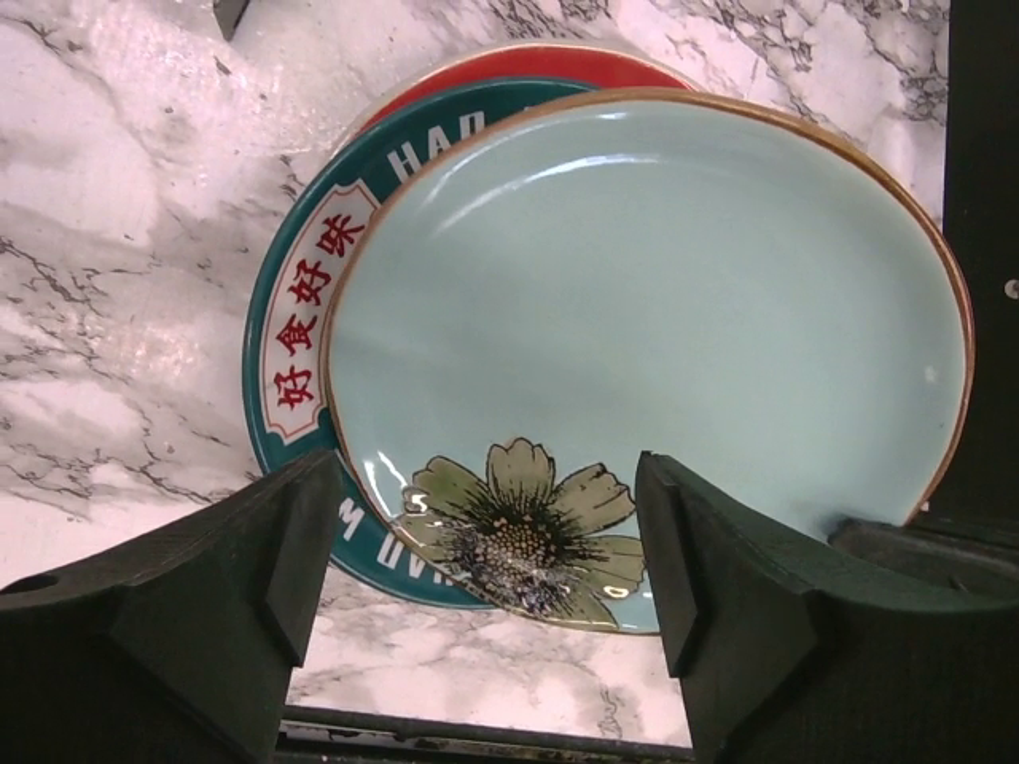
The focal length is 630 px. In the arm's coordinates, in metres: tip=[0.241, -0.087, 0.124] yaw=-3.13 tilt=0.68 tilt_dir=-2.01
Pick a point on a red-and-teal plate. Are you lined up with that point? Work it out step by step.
Red-and-teal plate: pixel (303, 319)
Going straight down, the gripper lands at: (435, 404)
Gap right in the picture: about -0.038 m
Gap up in the picture: about 0.027 m
Picture right, in the arm's axes = (cos(yaw), sin(yaw)) = (cos(-3.13), sin(-3.13)) = (-1.000, -0.012)
Picture up, in the arm's axes = (-sin(yaw), cos(yaw)) = (0.012, -1.000)
Move = gap right * picture right + gap up * picture up = -0.038 * (-1.000, -0.012) + 0.027 * (0.012, -1.000) = (0.038, -0.027) m
Goal = tip + move = (0.241, -0.087) + (0.038, -0.027) = (0.279, -0.114) m
Distance to move = sqrt(0.038^2 + (-0.027)^2) = 0.047 m
Lined up (within 0.02 m)? 0.047 >= 0.02, so no
